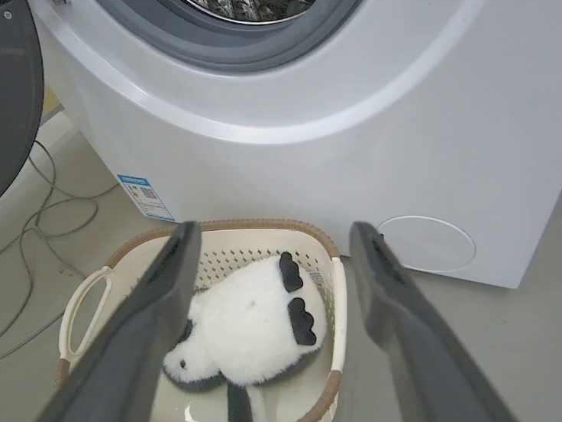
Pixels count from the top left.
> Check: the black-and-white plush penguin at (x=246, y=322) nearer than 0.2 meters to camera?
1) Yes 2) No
2
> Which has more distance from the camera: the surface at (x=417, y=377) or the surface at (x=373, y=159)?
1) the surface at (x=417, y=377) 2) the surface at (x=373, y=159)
2
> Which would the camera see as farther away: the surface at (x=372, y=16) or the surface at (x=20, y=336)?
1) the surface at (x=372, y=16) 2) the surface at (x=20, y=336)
2
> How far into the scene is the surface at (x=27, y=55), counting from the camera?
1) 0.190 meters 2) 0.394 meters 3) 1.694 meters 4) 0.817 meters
2
